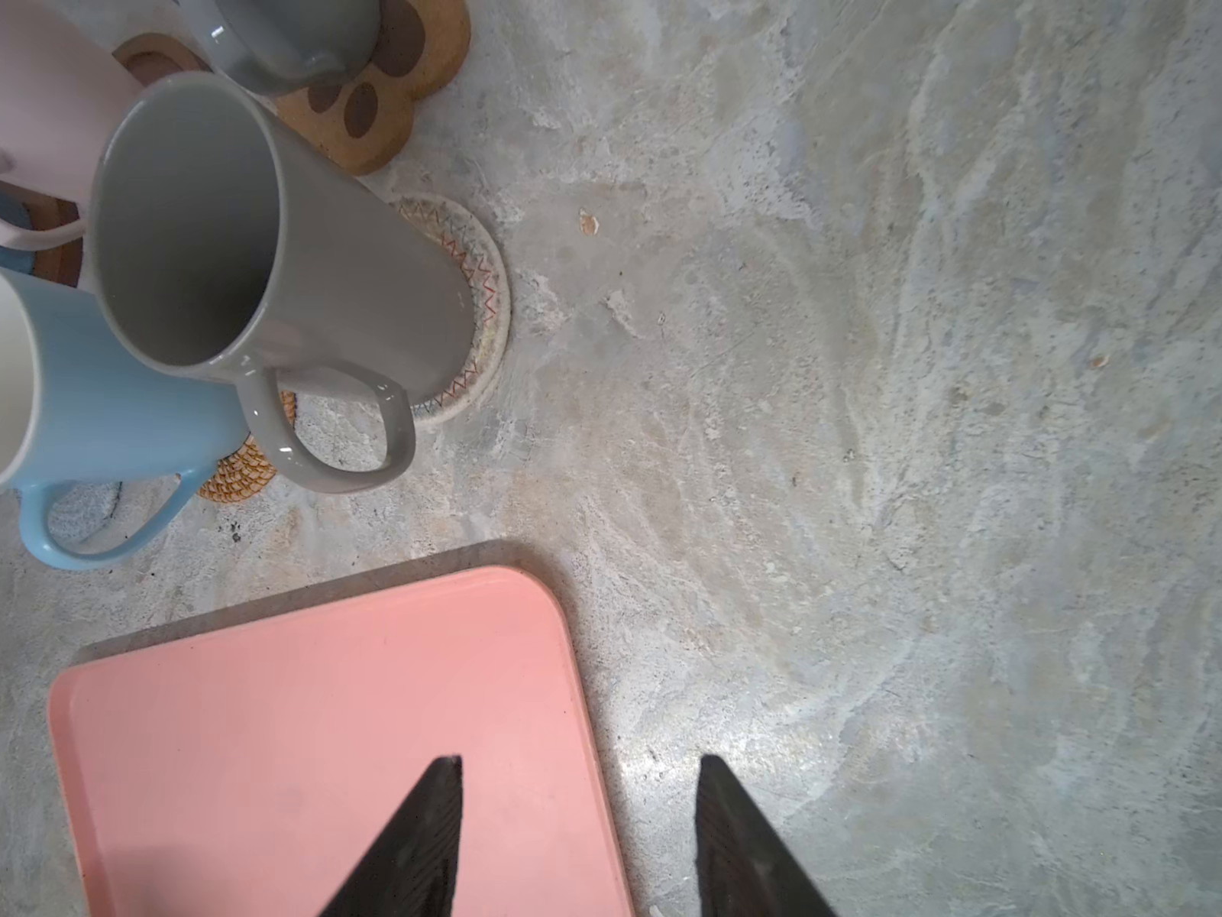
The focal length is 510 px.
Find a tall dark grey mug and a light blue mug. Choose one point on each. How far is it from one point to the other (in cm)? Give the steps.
Tall dark grey mug: pixel (218, 240), depth: about 19.4 cm
Light blue mug: pixel (40, 412), depth: about 19.3 cm
Offset across the image: about 8.9 cm
Depth offset = 19.4 - 19.3 = 0.1 cm
Total distance = sqrt(offset across the image^2 + depth offset^2) = sqrt(8.9^2 + 0.1^2) = 8.9 cm
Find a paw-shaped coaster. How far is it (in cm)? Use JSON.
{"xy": [356, 119], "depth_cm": 26.4}
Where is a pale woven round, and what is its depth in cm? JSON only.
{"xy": [244, 472], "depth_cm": 30.2}
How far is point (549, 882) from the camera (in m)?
0.258
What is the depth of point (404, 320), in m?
0.202
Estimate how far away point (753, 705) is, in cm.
22.7
